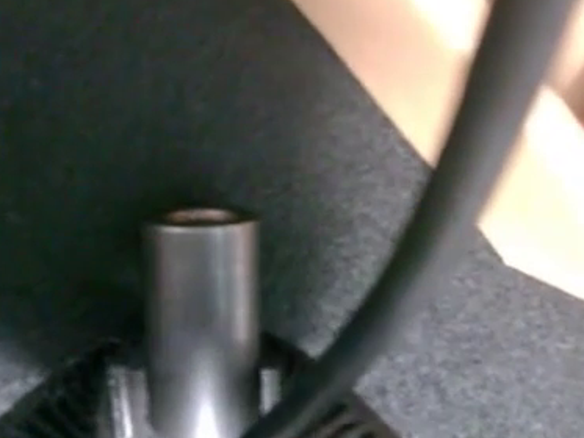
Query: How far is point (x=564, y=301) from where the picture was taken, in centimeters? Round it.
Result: It's about 16 cm away.
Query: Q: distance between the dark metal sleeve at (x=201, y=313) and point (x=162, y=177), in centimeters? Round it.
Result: 3 cm or so.
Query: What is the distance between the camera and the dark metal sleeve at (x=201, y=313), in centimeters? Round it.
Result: That's 11 cm.
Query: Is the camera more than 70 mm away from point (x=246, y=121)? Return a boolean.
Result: true
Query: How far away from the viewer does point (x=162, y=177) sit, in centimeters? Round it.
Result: Looks like 13 cm.
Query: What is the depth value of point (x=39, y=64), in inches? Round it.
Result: Point (x=39, y=64) sits about 5 in away.
